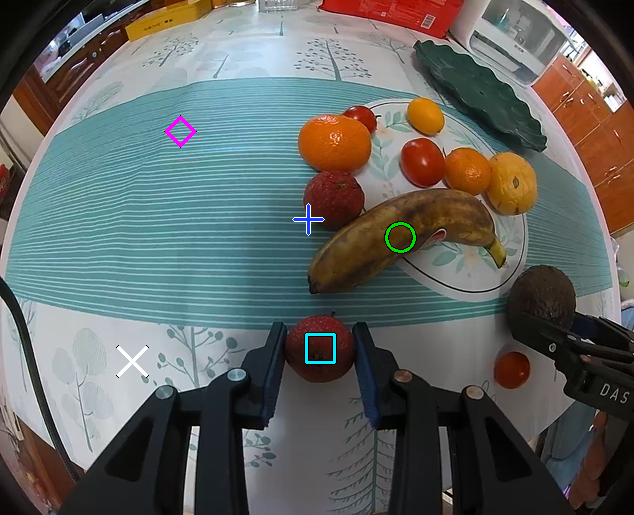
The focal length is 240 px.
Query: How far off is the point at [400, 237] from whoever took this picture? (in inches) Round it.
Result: 5 inches.
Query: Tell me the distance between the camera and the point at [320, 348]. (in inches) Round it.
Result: 4 inches.
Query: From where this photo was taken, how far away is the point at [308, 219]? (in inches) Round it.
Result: 6 inches.
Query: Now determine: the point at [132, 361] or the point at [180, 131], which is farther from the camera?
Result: The point at [180, 131].
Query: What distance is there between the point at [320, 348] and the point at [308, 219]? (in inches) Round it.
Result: 3 inches.
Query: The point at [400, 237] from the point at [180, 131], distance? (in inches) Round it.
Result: 7 inches.
